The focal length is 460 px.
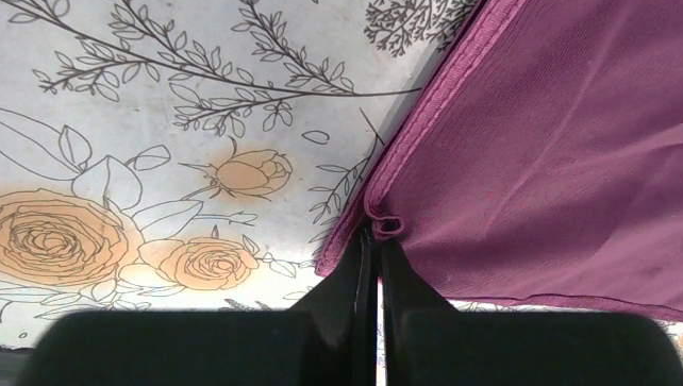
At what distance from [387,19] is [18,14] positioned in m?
0.070

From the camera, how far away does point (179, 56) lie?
0.322 ft

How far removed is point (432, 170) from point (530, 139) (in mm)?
31

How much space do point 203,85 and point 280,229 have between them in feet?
0.170

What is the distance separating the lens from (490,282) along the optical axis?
0.620 feet

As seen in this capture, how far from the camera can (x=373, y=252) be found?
0.402ft

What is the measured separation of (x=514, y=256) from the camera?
0.179 metres

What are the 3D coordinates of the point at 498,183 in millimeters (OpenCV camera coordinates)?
(51, -3, 146)

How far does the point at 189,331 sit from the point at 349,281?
6.6 cm

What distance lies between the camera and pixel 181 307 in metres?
0.160

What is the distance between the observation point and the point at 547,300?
0.683 ft

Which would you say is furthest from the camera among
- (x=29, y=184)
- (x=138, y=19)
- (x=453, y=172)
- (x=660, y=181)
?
(x=660, y=181)

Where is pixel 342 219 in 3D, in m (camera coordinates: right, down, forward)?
(0.001, 0.008, 0.140)

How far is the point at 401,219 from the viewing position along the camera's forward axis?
0.148 meters

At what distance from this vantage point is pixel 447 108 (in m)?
0.122

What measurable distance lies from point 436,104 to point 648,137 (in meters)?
0.081

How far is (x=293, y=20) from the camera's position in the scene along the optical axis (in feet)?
0.315

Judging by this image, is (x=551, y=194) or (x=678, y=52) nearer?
(x=678, y=52)

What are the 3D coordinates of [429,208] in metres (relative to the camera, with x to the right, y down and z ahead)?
(0.029, 0.005, 0.149)

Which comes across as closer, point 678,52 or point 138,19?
point 138,19

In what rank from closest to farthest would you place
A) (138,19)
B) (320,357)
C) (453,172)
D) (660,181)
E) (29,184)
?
(320,357) < (138,19) < (29,184) < (453,172) < (660,181)

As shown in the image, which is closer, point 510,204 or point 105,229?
point 105,229
